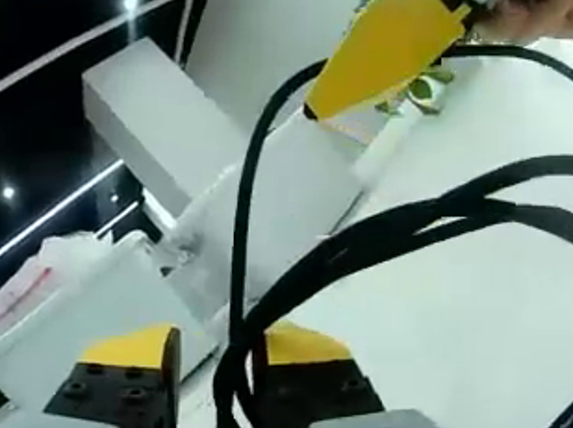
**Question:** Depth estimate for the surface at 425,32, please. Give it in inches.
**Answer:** Around 4.2 inches.

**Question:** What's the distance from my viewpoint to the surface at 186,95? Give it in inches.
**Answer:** Around 127.6 inches.

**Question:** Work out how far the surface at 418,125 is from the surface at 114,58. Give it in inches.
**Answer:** Around 119.5 inches.

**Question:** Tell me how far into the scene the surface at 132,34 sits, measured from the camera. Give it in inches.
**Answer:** Around 130.7 inches.

